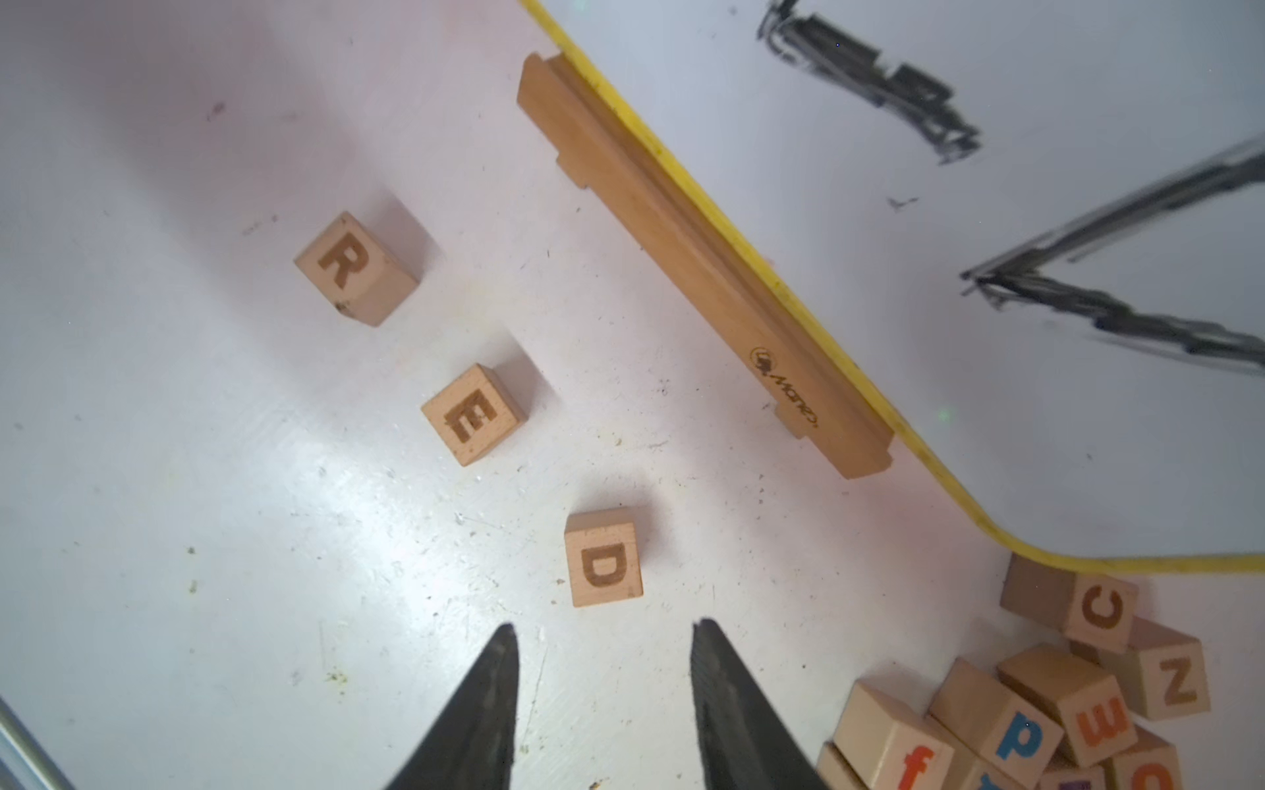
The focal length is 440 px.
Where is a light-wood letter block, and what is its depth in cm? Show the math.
Position in the image: (472, 413)
Edge pixels: (441, 437), (505, 390)
Size in pixels = sqrt((505 - 441)^2 + (437 - 390)^2) = 79 px
Physical size ≈ 3.2 cm
Distance = focal length * physical size / size in pixels = 440 * 3.2 / 79 = 17.8 cm
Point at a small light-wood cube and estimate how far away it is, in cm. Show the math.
Position in the image: (344, 261)
Edge pixels: (328, 299), (383, 247)
Size in pixels = sqrt((383 - 328)^2 + (299 - 247)^2) = 76 px
Physical size ≈ 3.0 cm
Distance = focal length * physical size / size in pixels = 440 * 3.0 / 76 = 17.4 cm
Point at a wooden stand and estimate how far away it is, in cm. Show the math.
Position in the image: (603, 160)
Edge pixels: (523, 66), (878, 471)
Size in pixels = sqrt((878 - 523)^2 + (471 - 66)^2) = 539 px
Physical size ≈ 19.3 cm
Distance = focal length * physical size / size in pixels = 440 * 19.3 / 539 = 15.8 cm
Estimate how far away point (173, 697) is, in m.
0.202
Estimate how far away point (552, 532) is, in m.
0.215
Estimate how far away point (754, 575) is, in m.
0.219
